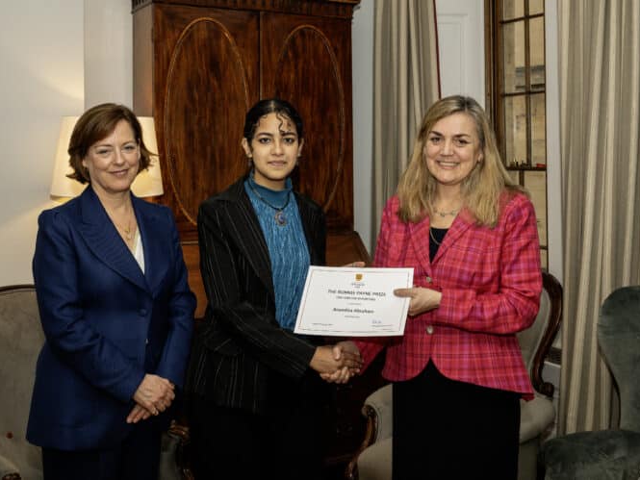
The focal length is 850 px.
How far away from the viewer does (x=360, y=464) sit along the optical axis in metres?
2.94

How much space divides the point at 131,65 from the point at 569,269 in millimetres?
2380

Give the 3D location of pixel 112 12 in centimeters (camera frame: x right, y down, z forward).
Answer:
(-105, -115, 426)

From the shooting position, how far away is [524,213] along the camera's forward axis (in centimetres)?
215

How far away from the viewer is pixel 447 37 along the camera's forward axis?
4373mm

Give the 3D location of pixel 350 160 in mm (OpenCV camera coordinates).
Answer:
(160, -415, 4408)

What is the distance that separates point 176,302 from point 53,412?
0.44 m

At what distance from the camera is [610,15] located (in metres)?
3.17

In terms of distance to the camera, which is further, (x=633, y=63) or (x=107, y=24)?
(x=107, y=24)

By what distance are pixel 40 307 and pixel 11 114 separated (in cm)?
185

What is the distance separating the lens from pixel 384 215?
2.36m

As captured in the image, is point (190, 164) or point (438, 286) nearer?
point (438, 286)

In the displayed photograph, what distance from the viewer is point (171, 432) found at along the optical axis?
282cm

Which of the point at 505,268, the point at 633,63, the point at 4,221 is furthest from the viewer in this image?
the point at 4,221

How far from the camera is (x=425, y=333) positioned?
2.19m

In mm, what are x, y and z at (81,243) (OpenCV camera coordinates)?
(-621, 10, 2202)

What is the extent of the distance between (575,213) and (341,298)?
154cm

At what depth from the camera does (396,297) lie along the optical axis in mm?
2168

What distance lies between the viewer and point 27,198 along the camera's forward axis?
3.84 meters

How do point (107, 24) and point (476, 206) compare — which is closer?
point (476, 206)

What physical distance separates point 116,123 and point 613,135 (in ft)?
6.14

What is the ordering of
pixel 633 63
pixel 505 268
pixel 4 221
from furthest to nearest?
pixel 4 221, pixel 633 63, pixel 505 268

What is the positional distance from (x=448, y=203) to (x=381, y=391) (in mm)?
1093
